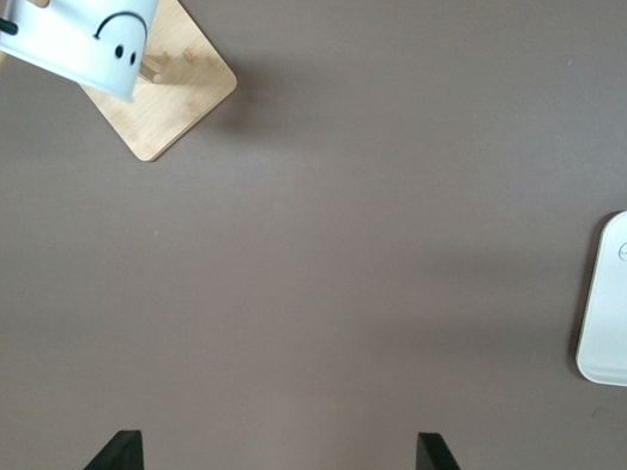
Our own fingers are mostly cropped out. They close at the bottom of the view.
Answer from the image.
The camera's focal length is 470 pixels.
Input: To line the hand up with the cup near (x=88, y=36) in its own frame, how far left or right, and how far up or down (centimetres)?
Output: 13.6 to the left, 21.1 up
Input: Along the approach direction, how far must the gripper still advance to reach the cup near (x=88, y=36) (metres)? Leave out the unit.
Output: 0.159
